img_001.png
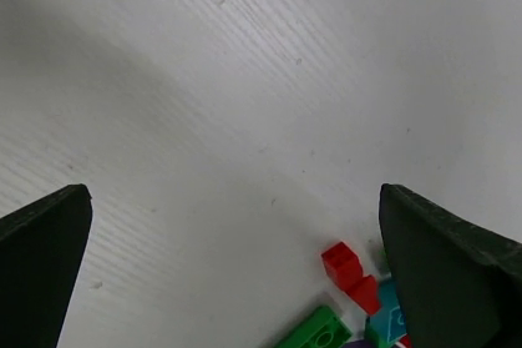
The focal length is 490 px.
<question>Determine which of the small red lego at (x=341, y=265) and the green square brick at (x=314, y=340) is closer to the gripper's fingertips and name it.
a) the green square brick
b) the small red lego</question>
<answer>b</answer>
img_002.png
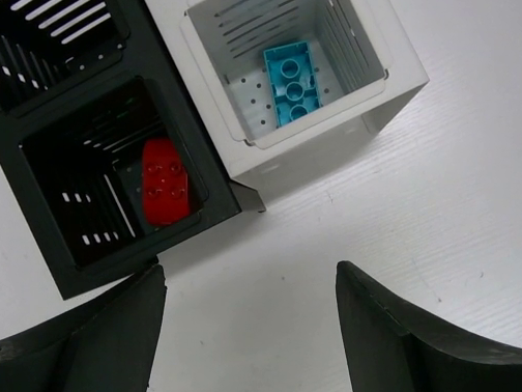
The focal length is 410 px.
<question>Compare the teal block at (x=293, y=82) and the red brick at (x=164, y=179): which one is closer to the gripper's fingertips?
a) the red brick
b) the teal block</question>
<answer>a</answer>
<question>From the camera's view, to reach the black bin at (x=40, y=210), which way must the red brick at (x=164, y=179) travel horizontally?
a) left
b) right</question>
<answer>a</answer>
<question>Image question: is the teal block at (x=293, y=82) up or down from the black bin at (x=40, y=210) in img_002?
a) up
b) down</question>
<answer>a</answer>
